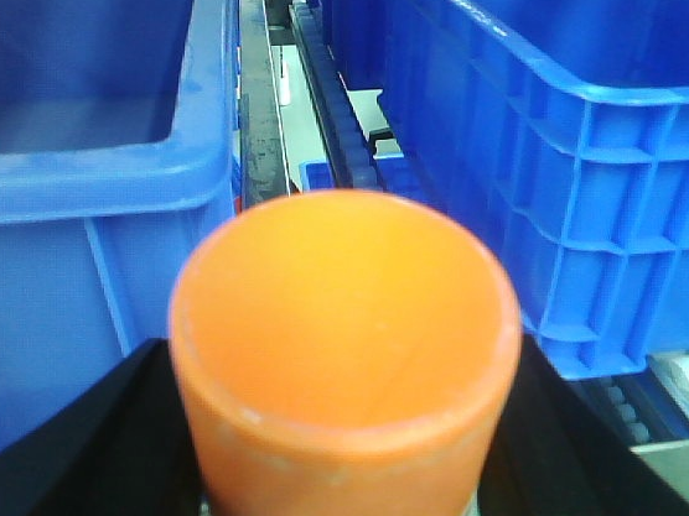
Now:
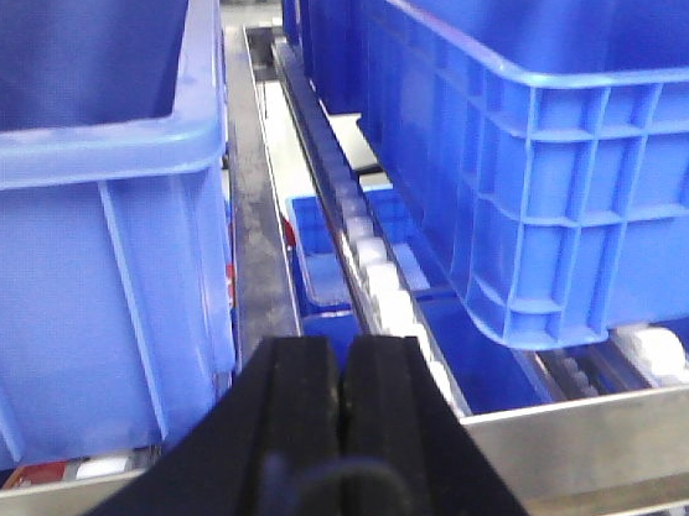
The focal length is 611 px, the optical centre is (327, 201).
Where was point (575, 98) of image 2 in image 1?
[636, 115]
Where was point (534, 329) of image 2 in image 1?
[566, 357]
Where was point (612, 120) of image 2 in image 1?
[674, 140]
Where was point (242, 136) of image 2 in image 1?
[254, 115]
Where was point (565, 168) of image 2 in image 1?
[616, 191]
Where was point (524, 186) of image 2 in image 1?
[568, 207]
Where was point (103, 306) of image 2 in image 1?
[91, 341]
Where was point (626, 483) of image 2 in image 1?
out of view
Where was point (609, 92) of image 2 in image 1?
[676, 111]
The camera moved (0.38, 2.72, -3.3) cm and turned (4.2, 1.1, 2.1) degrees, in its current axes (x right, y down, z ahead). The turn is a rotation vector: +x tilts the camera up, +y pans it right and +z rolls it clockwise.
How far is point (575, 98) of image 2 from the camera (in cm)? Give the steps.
Same point in image 1: (636, 115)
Lens distortion: small
Corrected for the turn = (636, 115) rotated by (-4.2, -1.1, -2.1) degrees = (616, 150)
Shift in y = 150 - 98 = 52 px
Pixels from centre = 150 - 201 = -51 px
Depth = (focal length * move down - pixels from centre * move ahead) / shift = (611 * 2.72 - (-51) * (-3.3)) / 52 = (1661.92 - 168.3) / 52 = 1493.62 / 52 = 28.7 cm
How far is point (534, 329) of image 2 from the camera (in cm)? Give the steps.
Same point in image 1: (566, 357)
Lens distortion: small
Corrected for the turn = (566, 357) rotated by (-4.2, -1.1, -2.1) degrees = (564, 395)
Shift in y = 395 - 329 = 66 px
Pixels from centre = 395 - 201 = 194 px
Depth = (focal length * move down - pixels from centre * move ahead) / shift = (611 * 2.72 - 194 * (-3.3)) / 66 = (1661.92 - (-640.2)) / 66 = 2302.12 / 66 = 34.9 cm
